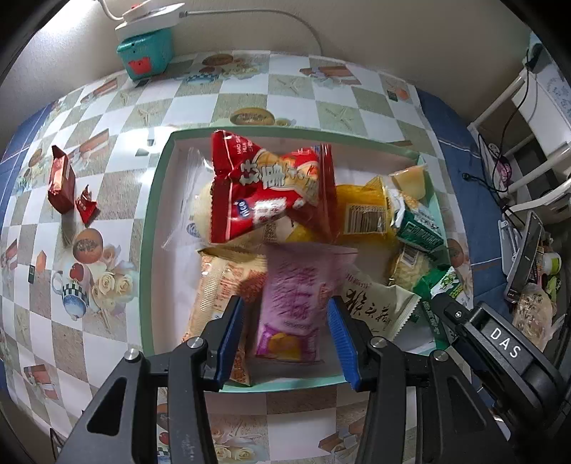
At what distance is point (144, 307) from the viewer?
0.138 meters

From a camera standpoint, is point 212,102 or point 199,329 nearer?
point 199,329

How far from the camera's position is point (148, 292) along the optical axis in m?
0.146

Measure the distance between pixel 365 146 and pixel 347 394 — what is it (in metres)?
0.254

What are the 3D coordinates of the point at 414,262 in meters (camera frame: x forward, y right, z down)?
(0.183, 0.125, 0.017)

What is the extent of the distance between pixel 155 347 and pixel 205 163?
0.565 ft

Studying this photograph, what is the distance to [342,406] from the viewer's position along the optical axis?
0.162 meters

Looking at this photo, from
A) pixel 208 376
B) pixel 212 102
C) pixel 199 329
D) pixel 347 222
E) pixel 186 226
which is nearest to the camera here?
pixel 208 376

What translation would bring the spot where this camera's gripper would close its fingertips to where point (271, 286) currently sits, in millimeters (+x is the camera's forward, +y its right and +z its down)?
(9, -8, -8)

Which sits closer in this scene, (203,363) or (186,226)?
(203,363)

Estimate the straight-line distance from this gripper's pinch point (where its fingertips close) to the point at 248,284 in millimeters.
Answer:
28

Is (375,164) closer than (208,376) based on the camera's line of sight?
No

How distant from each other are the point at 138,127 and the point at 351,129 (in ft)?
0.890

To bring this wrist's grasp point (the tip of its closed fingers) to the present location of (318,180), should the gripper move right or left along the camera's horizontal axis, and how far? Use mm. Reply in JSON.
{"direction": "right", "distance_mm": 21}

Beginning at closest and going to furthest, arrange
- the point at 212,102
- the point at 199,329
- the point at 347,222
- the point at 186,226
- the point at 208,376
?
the point at 208,376
the point at 199,329
the point at 347,222
the point at 186,226
the point at 212,102

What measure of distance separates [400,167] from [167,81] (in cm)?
35.6

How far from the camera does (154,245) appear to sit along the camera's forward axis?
0.524 feet

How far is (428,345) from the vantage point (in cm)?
18.4

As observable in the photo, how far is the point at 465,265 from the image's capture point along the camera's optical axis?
8.71 inches

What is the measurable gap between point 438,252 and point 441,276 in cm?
4.5

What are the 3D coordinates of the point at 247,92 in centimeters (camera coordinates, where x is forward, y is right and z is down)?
(23.5, -4.9, -20.2)

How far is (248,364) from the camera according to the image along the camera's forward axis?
6.33 inches

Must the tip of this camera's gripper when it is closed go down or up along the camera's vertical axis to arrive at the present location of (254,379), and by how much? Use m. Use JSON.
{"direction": "down", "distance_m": 0.073}

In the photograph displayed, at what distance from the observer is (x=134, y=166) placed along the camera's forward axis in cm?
19.0

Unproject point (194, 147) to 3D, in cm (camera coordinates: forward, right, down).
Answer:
(19.3, -9.1, -9.8)

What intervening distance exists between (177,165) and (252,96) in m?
0.139

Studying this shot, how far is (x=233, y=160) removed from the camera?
0.116 meters
